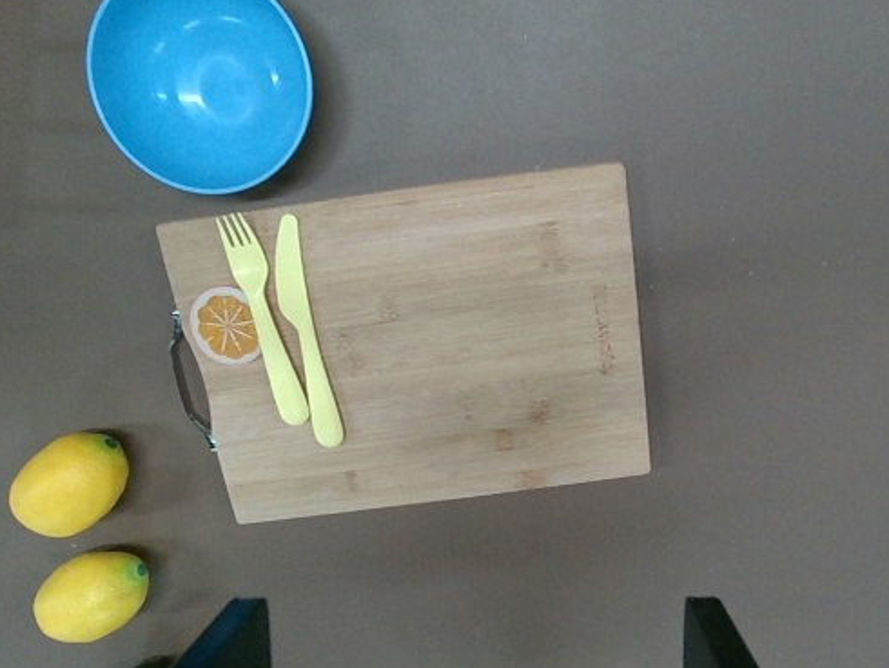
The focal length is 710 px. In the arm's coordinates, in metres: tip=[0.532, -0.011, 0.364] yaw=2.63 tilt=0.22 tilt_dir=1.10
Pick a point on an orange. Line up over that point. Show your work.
Orange: pixel (224, 334)
Where the gripper would land: (502, 282)
Gap right in the picture ≈ -0.201 m
Gap up in the picture ≈ -0.032 m
Picture right, in the arm's axes = (cos(yaw), sin(yaw)) = (cos(2.63), sin(2.63)) = (-0.872, 0.490)
Picture up, in the arm's axes = (-sin(yaw), cos(yaw)) = (-0.490, -0.872)
Move = gap right * picture right + gap up * picture up = -0.201 * (-0.872, 0.490) + (-0.032) * (-0.490, -0.872) = (0.191, -0.071) m
New position = tip + move = (0.532, -0.011) + (0.191, -0.071) = (0.723, -0.082) m
Length of the move = sqrt(0.191^2 + (-0.071)^2) = 0.204 m
Already lined up (within 0.02 m)? 0.204 >= 0.02, so no
